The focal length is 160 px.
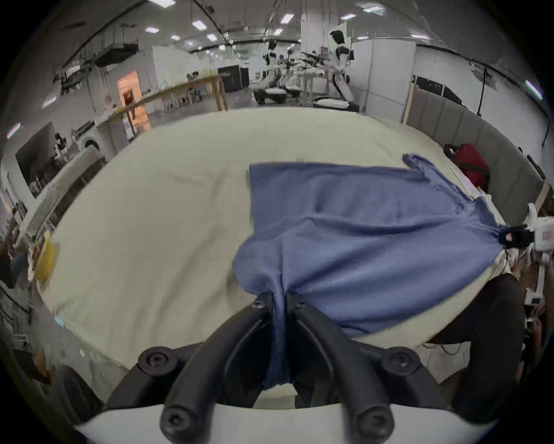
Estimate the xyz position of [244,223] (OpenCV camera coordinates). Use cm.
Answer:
(-4.6, 0.1, 23.0)

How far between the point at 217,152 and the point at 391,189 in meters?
0.420

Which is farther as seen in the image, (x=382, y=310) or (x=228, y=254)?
(x=228, y=254)

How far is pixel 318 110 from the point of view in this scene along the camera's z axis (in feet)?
2.638

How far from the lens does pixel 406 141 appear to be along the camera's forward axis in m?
0.560

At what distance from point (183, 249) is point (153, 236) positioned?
2.83 inches

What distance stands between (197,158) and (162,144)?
33.1cm

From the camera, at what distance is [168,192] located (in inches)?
11.37

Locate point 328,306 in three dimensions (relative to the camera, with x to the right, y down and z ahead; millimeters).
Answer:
(45, 74, 128)

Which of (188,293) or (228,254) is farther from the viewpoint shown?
(228,254)

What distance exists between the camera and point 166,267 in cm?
17.8

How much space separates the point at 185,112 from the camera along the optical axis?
3.815 m

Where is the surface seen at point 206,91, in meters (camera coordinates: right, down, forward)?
(-2.752, -5.063, 4.634)

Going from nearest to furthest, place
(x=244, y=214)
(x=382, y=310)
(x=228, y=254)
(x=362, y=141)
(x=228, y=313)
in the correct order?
(x=382, y=310) < (x=228, y=313) < (x=228, y=254) < (x=244, y=214) < (x=362, y=141)

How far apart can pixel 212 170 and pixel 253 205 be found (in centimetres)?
16.5

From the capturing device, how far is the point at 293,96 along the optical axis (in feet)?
12.031

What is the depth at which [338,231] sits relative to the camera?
0.602ft

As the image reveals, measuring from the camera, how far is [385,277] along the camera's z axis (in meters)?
0.136

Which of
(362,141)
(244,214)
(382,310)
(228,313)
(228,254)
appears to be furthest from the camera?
(362,141)

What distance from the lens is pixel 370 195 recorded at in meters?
0.222

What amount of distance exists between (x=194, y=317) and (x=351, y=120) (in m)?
0.960

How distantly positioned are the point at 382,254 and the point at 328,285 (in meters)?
0.074

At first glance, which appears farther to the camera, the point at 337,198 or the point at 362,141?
the point at 362,141
